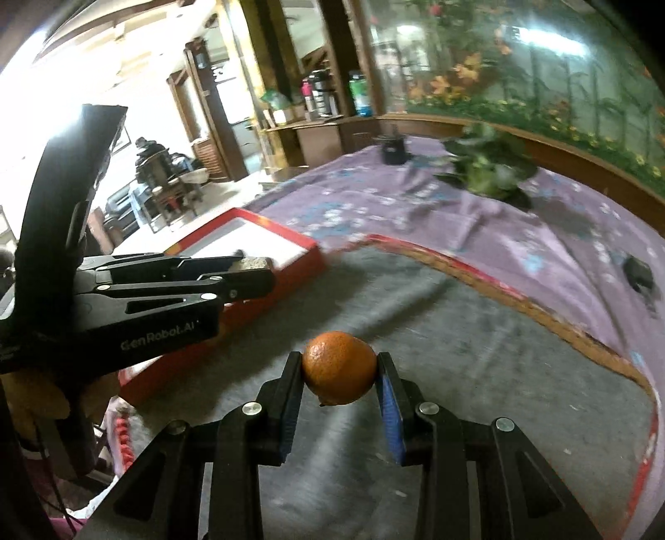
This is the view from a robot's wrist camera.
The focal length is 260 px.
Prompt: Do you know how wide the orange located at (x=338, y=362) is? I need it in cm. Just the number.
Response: 3.2

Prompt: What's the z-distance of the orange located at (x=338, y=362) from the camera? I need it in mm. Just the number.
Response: 102

